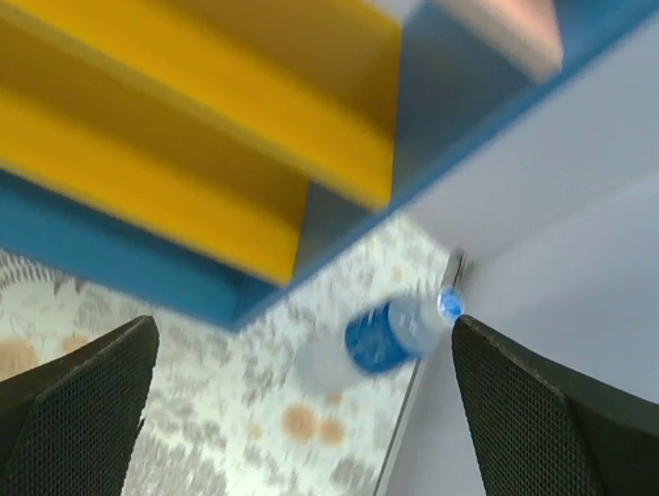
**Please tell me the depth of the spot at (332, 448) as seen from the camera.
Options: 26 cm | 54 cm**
54 cm

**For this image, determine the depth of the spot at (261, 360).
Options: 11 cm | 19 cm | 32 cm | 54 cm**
54 cm

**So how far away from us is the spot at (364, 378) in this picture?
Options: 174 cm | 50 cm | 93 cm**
50 cm

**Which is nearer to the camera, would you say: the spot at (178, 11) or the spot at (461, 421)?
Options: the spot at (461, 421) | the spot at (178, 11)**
the spot at (178, 11)

